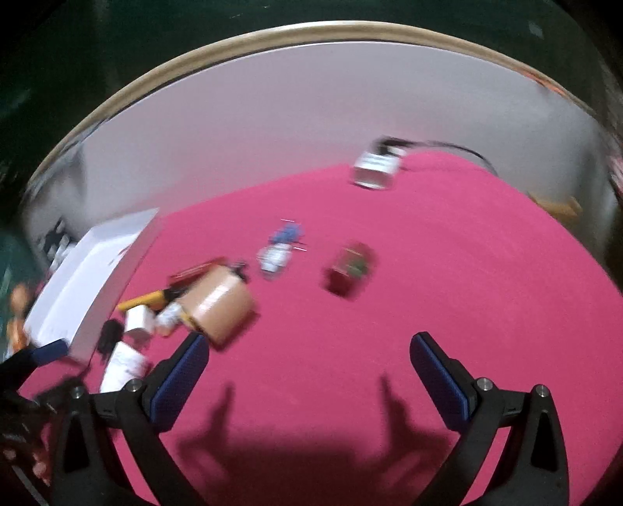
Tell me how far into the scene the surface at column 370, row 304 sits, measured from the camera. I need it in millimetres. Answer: 187 millimetres
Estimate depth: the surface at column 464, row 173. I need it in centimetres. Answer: 33 centimetres
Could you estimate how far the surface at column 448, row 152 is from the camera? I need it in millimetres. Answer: 419 millimetres
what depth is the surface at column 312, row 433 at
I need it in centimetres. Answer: 12 centimetres
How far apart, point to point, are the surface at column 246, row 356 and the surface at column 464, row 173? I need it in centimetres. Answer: 42 centimetres
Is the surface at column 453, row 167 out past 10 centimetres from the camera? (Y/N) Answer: Y
